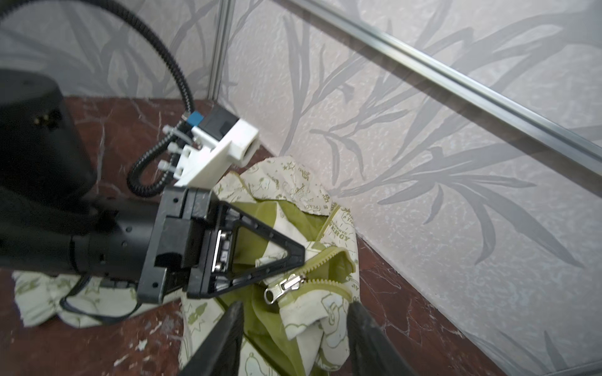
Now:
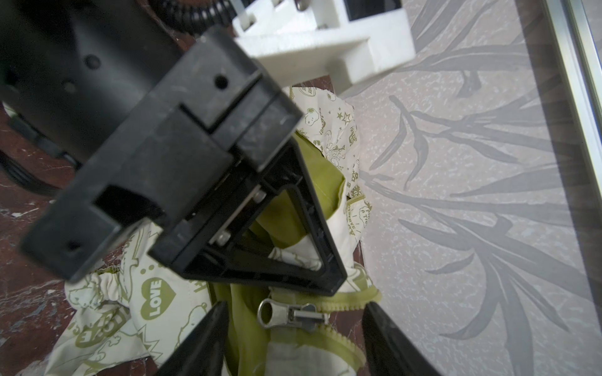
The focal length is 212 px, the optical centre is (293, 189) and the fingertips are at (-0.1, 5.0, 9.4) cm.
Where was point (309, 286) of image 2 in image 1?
[285, 266]
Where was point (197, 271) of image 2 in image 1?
[215, 291]
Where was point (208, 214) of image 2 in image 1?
[204, 258]
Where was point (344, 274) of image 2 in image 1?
[303, 247]
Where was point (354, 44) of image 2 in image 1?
[227, 146]
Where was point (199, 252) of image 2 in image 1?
[210, 280]
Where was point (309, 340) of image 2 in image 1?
[299, 292]
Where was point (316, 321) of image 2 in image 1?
[299, 282]
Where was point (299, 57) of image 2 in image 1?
[208, 169]
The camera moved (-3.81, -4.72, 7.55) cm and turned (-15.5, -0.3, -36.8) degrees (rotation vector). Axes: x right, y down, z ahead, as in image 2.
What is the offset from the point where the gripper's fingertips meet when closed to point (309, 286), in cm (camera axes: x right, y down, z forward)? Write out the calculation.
In image 1: (285, 266)
Lens distortion: small
Without the rotation = (285, 266) rotated by (15.5, 0.3, 36.8) degrees = (261, 191)
Shift in y = 191 - 286 = -95 px
Pixels from centre = 191 - 189 = 2 px
Depth = (focal length · move down - pixels from centre · move ahead) / shift = (212 · (-4.72) - 2 · 7.55) / (-95) = (-1000.64 - 15.1) / (-95) = -1015.74 / (-95) = 10.7 cm
Right of the camera ≈ 0.8 cm
Down from the camera ≈ 4.6 cm
From the fingertips = (right, down, depth) - fingertips = (0.8, 4.6, 10.7) - (-0.1, 5.0, 9.4) = (0.9, -0.4, 1.3) cm
Is that point where the fingertips would close? maybe
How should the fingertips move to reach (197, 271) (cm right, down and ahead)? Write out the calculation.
In image 1: (215, 291)
Lens distortion: small
Without the rotation = (215, 291) rotated by (15.5, 0.3, 36.8) degrees = (194, 170)
Shift in y = 170 - 271 = -101 px
Pixels from centre = 170 - 189 = -19 px
Depth = (focal length · move down - pixels from centre · move ahead) / shift = (212 · (-4.72) - (-19) · 7.55) / (-101) = (-1000.64 - (-143.45)) / (-101) = -857.19 / (-101) = 8.5 cm
Right of the camera ≈ -3.9 cm
Down from the camera ≈ 3.1 cm
From the fingertips = (right, down, depth) - fingertips = (-3.9, 3.1, 8.5) - (-0.1, 5.0, 9.4) = (-3.8, -1.9, -0.9) cm
Is that point where the fingertips would close? no
